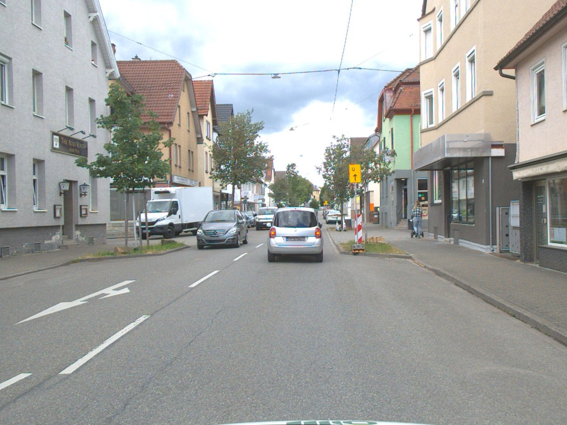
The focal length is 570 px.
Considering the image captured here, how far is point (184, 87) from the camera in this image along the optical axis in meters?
45.4

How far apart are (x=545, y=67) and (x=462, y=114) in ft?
24.8

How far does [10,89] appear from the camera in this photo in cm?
1953

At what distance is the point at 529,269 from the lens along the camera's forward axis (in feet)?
42.5

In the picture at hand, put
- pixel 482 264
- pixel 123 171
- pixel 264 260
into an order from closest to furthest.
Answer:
pixel 482 264, pixel 264 260, pixel 123 171

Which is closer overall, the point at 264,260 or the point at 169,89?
the point at 264,260

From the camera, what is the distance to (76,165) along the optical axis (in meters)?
24.8

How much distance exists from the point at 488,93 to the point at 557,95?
562 cm

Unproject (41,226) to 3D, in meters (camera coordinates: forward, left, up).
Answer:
(21.95, 9.14, -0.51)

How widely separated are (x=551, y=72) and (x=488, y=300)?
6045mm

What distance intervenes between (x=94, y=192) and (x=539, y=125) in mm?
20257

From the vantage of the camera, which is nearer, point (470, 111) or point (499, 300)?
point (499, 300)

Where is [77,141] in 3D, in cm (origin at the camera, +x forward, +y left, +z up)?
(2475, 881, 290)

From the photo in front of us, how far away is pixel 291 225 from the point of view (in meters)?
16.2

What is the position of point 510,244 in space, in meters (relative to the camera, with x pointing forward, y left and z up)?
(17.47, -7.03, -0.94)

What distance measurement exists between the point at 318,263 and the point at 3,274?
822cm

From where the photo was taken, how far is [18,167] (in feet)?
66.0

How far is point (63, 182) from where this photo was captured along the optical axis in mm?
23183

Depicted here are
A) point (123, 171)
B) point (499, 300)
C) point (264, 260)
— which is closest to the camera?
point (499, 300)

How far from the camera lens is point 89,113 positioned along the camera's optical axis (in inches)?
1049

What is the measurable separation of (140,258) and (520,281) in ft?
41.0

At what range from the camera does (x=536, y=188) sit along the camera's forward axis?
14.7 meters

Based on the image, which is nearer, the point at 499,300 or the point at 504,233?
the point at 499,300
